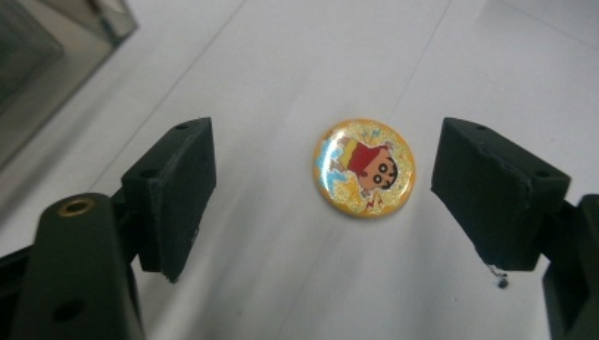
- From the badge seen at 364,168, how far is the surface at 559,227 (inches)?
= 2.9
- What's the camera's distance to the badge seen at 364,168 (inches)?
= 5.2
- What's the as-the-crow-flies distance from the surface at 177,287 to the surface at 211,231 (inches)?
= 0.9
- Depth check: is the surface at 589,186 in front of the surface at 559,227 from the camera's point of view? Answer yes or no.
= no
